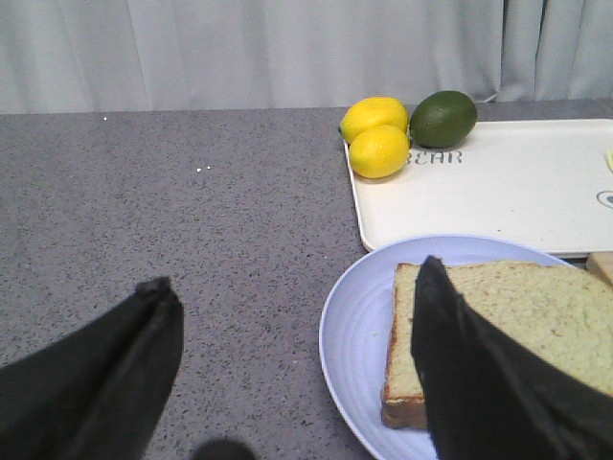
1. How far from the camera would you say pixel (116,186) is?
0.542m
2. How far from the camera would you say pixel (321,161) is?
0.580m
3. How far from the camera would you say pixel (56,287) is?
0.406m
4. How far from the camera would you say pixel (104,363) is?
0.076m
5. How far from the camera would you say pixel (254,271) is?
0.418m
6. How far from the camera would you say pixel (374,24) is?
0.652m
